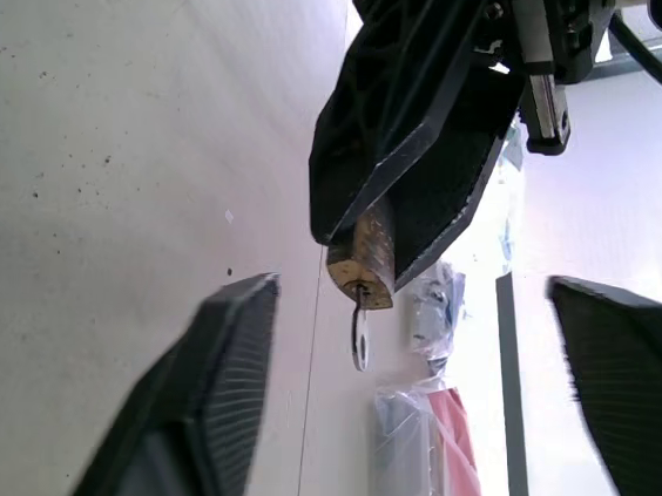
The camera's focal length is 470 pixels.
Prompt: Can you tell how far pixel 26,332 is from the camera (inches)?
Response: Approx. 5.3 inches.

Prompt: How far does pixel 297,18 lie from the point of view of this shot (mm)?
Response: Approx. 367 millimetres.

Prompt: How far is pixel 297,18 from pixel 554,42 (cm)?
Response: Approx. 29.9 centimetres.

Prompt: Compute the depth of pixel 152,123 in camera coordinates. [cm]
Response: Approx. 19.7 centimetres.

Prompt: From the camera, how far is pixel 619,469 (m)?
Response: Approx. 0.074 metres.

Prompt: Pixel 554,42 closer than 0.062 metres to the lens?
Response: No.

